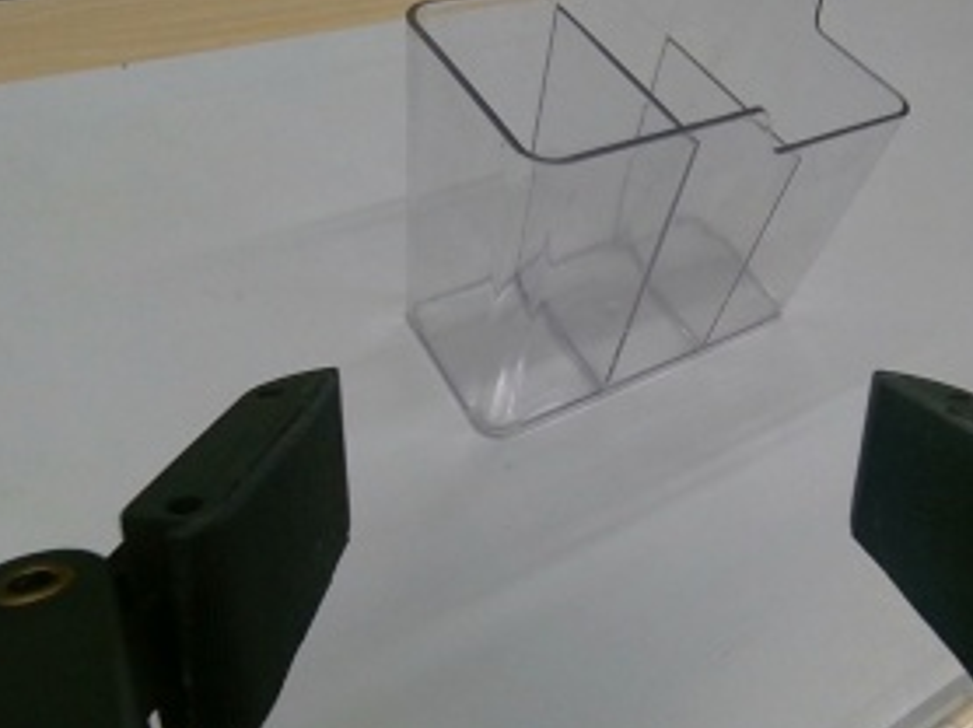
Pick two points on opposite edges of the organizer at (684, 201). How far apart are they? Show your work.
True size ≈ 13.4 cm
Edges: (411, 213), (841, 213)
Apparent size = 841 - 411 = 430 px
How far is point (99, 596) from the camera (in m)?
0.064
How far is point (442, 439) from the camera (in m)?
0.227
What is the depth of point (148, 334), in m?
0.231
